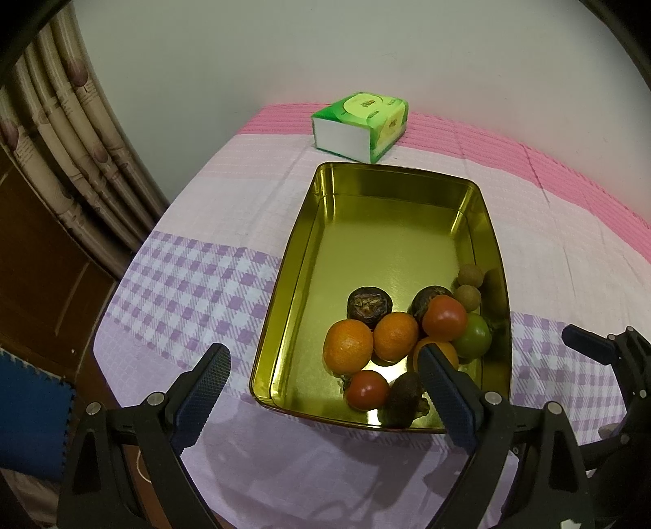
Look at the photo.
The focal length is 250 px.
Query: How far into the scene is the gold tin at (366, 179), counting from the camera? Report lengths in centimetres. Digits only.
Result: 25.7
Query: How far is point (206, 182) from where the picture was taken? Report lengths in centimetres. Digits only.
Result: 33.7
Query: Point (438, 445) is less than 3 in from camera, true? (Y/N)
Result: N
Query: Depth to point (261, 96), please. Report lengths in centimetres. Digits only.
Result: 46.1
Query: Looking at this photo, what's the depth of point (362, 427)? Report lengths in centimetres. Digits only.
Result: 12.7
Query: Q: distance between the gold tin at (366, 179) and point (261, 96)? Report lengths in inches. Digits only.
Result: 16.6
